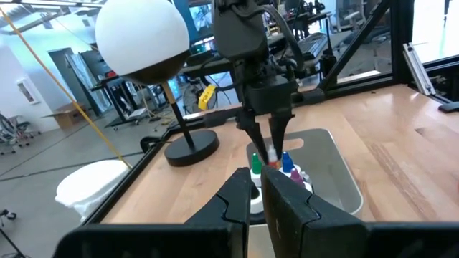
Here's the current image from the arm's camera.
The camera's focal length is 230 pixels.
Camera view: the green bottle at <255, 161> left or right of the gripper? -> Relative to the gripper, the green bottle at <255, 161> is on the right.
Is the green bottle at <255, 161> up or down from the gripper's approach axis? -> To aim directly at the green bottle at <255, 161>, the end effector must shift, in its own frame, down.
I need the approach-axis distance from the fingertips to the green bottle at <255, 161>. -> The green bottle at <255, 161> lies ahead of the gripper tips, along the gripper axis, by 17.3cm.
